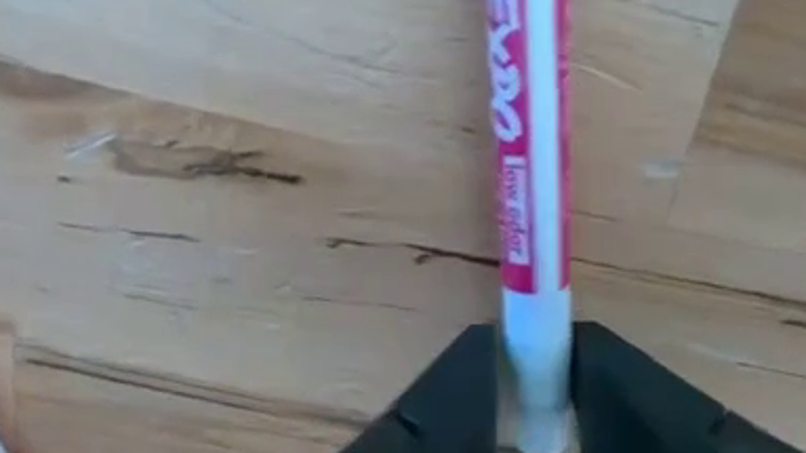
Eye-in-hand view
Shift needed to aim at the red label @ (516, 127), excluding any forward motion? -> left 0.6 cm, up 3.9 cm
